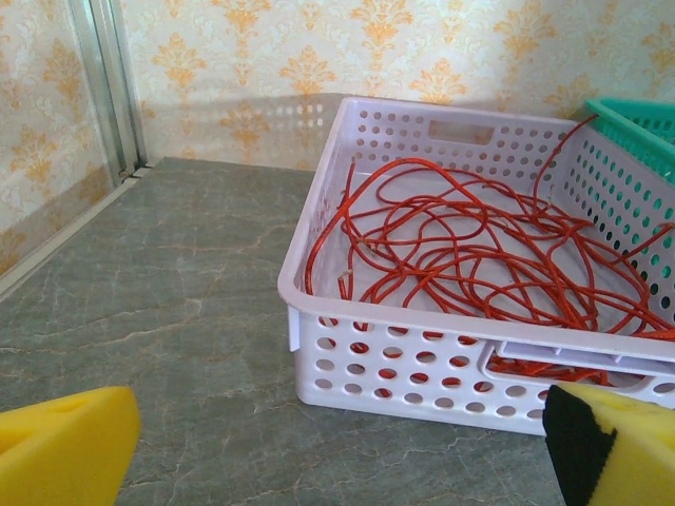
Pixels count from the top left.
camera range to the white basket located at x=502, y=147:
43.9 cm
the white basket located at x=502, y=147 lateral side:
right
